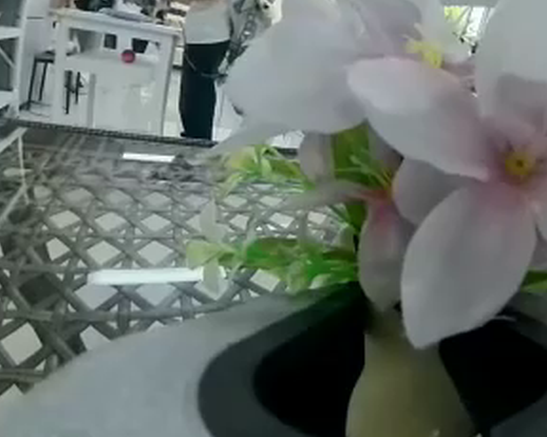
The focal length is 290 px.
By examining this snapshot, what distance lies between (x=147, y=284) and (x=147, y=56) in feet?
4.888

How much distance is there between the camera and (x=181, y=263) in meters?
0.250

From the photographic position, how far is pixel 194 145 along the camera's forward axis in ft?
1.429

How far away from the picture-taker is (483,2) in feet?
8.893

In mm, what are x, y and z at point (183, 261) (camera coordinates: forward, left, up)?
(252, 73, -35)

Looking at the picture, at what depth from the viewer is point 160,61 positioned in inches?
52.36

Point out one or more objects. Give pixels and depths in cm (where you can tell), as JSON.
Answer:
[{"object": "person", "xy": [206, 19], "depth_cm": 142.1}, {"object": "cream flower pot", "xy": [405, 390]}]

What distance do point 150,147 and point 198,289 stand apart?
24.9 cm

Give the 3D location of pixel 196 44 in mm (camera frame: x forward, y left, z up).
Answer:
(1489, 492, 913)

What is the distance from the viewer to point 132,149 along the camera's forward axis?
389mm

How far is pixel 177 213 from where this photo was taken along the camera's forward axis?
1.000ft

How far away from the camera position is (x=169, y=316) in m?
0.208

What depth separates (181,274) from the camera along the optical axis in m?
0.240
